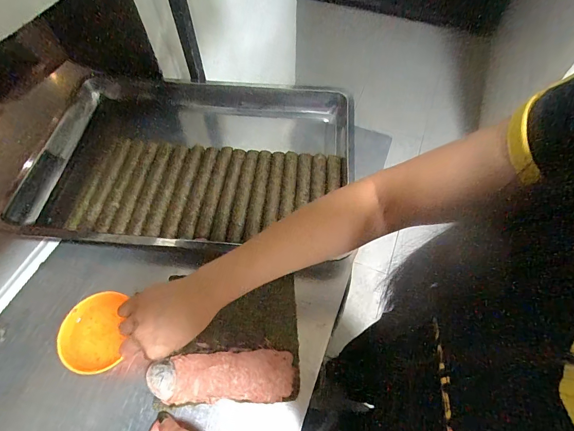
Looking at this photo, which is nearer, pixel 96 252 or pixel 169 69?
pixel 96 252

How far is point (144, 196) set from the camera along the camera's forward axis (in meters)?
0.582

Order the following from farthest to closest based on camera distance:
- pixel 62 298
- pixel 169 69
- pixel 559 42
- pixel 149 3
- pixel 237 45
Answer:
1. pixel 237 45
2. pixel 559 42
3. pixel 169 69
4. pixel 149 3
5. pixel 62 298

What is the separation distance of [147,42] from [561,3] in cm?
102.2

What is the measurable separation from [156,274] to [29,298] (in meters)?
0.198

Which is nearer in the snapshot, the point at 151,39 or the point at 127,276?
the point at 127,276

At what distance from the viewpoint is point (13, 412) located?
44.6cm

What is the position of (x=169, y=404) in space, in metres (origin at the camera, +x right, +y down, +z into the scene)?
(-0.157, 0.252, 0.443)

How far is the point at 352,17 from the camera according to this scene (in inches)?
36.76

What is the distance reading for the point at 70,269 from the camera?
0.542 m

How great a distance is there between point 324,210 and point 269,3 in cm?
123.9

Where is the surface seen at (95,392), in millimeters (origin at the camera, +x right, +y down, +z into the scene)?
(-267, 246, 461)

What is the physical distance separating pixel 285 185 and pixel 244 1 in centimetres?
99.0

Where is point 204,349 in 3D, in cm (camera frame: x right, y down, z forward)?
(-11.8, 19.2, 47.5)

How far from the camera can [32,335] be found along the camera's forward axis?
19.27 inches

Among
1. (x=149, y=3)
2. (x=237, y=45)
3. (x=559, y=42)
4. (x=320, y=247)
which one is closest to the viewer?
(x=320, y=247)

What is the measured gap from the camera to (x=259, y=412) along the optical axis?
0.448 meters

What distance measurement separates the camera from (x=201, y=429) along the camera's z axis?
1.446 feet

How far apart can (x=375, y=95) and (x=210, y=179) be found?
1025mm

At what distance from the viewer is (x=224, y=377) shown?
1.497 ft

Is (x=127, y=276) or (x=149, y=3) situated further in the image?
(x=149, y=3)

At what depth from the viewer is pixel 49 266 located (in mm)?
545

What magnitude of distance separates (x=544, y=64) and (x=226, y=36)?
1.214 metres
